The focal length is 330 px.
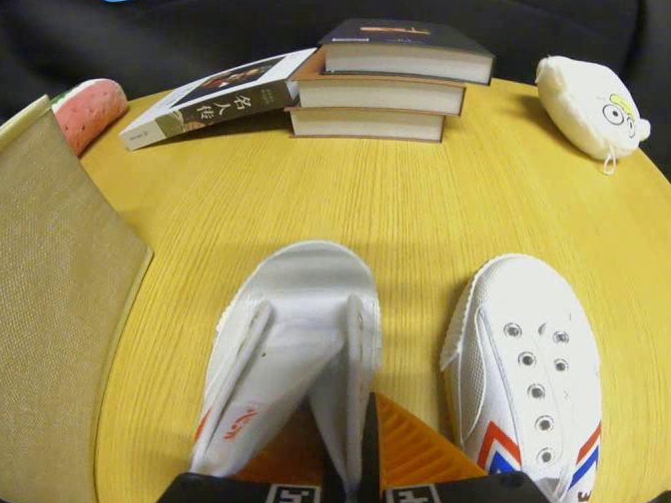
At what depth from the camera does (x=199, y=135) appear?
0.385 meters

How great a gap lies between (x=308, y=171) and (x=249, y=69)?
0.818ft

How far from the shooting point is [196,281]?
0.230 m

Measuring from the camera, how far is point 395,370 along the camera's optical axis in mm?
175

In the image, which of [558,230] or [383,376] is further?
[558,230]

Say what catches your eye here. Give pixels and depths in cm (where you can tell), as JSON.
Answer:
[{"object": "wooden table", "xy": [406, 201], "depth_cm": 26.5}, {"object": "beige fabric storage box", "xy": [7, 320]}, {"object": "white plush toy", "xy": [593, 109], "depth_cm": 26.0}]

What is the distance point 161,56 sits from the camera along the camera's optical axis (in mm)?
544

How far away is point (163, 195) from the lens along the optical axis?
1.007 feet

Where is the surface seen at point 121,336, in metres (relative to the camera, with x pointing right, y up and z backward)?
(-0.163, -0.070, -0.202)

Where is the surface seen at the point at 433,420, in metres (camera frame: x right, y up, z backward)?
(0.053, -0.107, -0.152)

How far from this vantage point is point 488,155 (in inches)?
12.03

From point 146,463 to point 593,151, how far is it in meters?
0.551

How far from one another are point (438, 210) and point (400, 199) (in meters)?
0.034

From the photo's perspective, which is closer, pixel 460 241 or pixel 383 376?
pixel 383 376

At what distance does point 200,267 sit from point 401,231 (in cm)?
15.8

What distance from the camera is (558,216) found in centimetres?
24.4

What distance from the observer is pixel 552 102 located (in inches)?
12.13

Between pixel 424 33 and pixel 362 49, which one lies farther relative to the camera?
pixel 424 33
